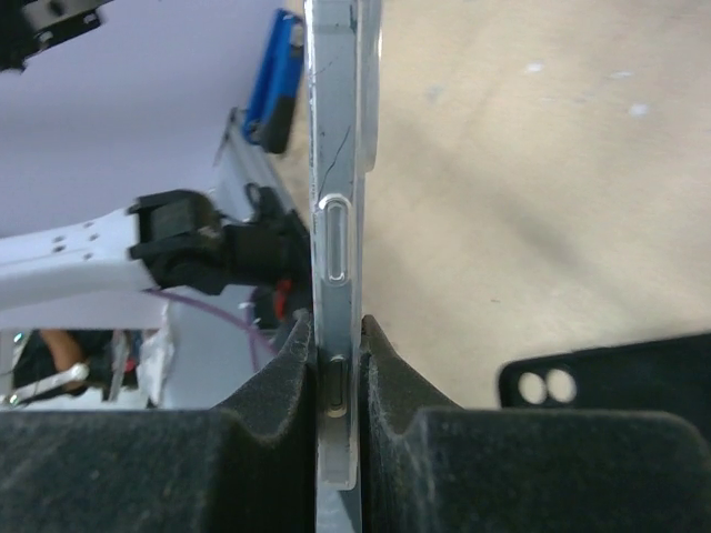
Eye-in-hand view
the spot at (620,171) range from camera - 23.4 centimetres
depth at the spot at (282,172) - 55.4 centimetres
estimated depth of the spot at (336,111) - 8.5 centimetres
